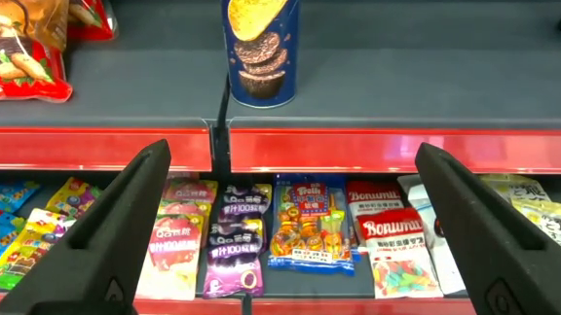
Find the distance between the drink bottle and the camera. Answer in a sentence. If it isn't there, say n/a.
n/a
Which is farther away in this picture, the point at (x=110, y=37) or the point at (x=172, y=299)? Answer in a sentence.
Comparing the point at (x=172, y=299) and the point at (x=110, y=37), the more distant object is the point at (x=172, y=299).
